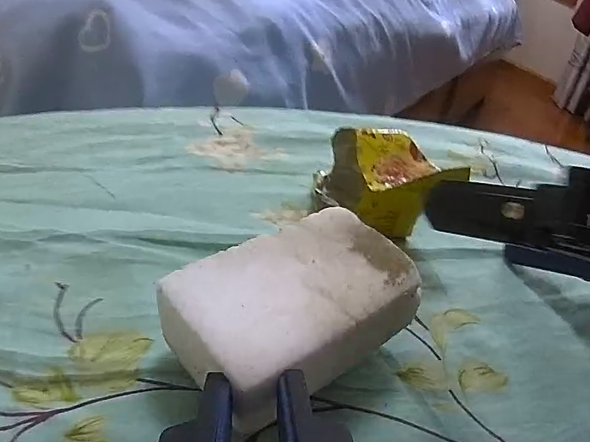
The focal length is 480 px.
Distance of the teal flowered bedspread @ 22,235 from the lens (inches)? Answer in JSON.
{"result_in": 8.6}
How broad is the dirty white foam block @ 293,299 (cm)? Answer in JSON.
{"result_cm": 5.3}
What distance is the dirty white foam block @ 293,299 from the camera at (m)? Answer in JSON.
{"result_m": 0.145}
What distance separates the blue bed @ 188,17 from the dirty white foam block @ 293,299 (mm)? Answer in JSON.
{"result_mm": 356}
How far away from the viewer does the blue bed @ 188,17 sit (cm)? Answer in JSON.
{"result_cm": 39.5}
